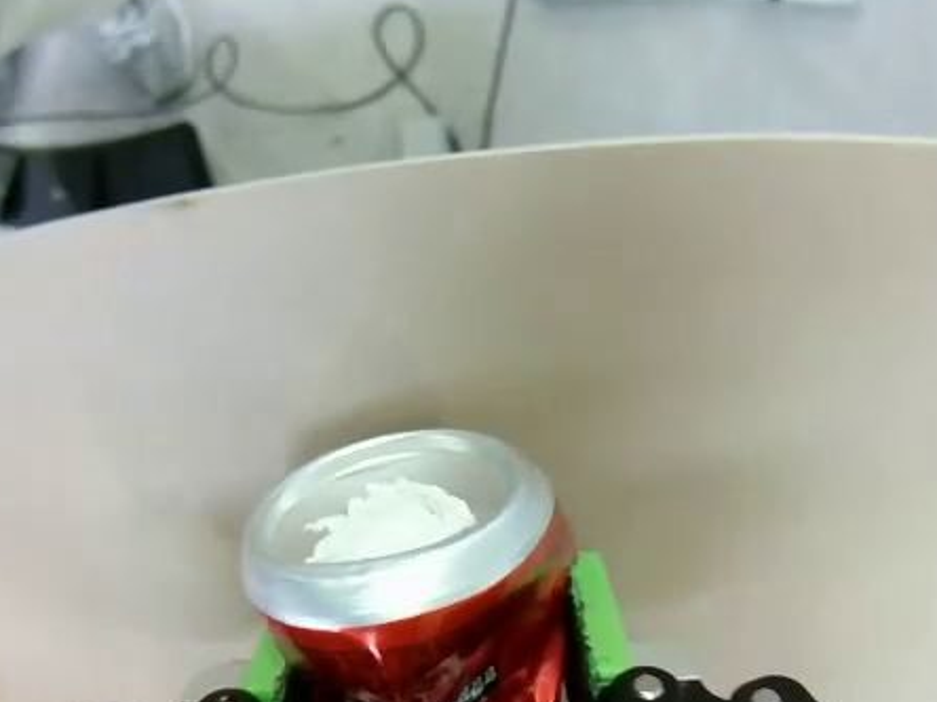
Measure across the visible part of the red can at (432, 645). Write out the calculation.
Physical size ≈ 4.5 cm
Endpoints: (283, 645), (564, 645)
Apparent size = 564 - 283 = 281 px
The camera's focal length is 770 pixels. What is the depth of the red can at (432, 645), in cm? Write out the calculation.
Distance from the camera = focal length × physical size / apparent size = 770 × 4.5 / 281 = 12.3 cm
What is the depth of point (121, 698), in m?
0.154
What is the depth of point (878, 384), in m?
0.133
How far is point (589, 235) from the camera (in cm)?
12.2
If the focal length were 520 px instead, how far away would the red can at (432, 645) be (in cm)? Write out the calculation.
Distance from the camera = focal length × physical size / apparent size = 520 × 4.5 / 281 = 8.3 cm
